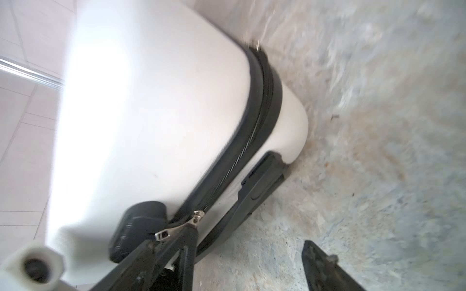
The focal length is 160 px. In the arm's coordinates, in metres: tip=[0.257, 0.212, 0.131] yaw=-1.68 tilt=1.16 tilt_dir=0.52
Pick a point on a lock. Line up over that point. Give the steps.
Lock: pixel (136, 227)
Going straight down, the gripper lands at: (322, 238)
Gap right in the image ≈ -0.064 m
Gap up in the image ≈ 0.011 m
Image right, in the arm's axes = (cos(yaw), sin(yaw)) = (cos(-1.68), sin(-1.68)) = (-0.109, -0.994)
Image up, in the arm's axes = (-sin(yaw), cos(yaw)) = (0.994, -0.109)
Move = gap right × image right + gap up × image up = -0.064 × (-0.109, -0.994) + 0.011 × (0.994, -0.109) = (0.018, 0.062) m
Target = tip + move = (0.257, 0.212) + (0.018, 0.062) = (0.275, 0.274) m
Length of the move = √(0.018² + 0.062²) = 0.065 m
Lined up before the move (within 0.02 m)? 0.065 ≥ 0.02, so no
